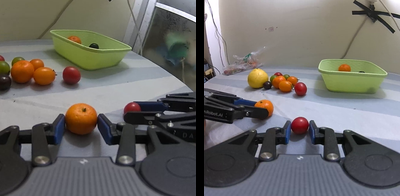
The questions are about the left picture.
A gripper closing on the lone red tomato at x=71, y=74 needs an opening of about 3.0 centimeters.
Between the lone red tomato at x=71, y=74 and the orange tangerine at x=81, y=118, the one that lies farther from the camera is the lone red tomato.
